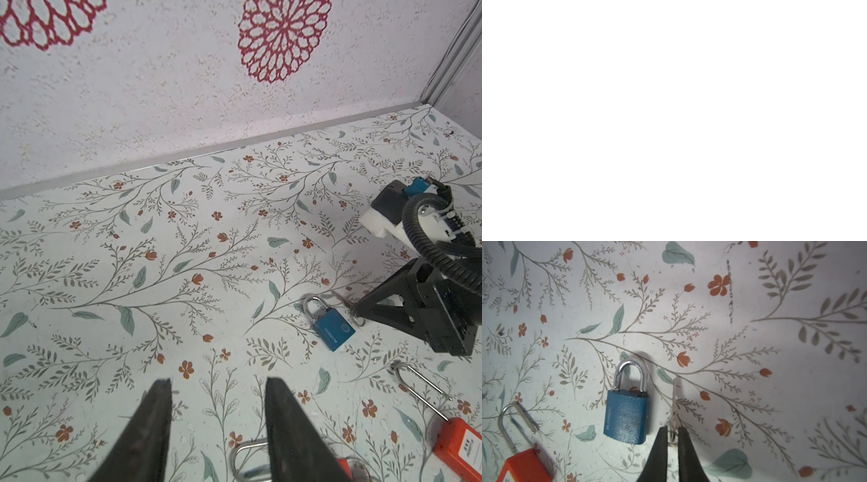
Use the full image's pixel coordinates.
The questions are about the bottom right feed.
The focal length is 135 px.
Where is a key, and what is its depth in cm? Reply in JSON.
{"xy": [675, 393], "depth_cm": 11.1}
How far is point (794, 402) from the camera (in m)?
0.088
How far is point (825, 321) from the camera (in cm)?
8.6
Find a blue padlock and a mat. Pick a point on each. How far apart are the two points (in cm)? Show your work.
Blue padlock: at (627, 416), depth ≈ 10.6 cm
Mat: at (774, 303), depth ≈ 9.4 cm
Difference across the image ≈ 13.2 cm
Depth difference = 10.6 - 9.4 = 1.2 cm
Total distance = sqrt(difference across the image^2 + depth difference^2) = sqrt(13.2^2 + 1.2^2) = 13.3 cm
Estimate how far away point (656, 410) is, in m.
0.115
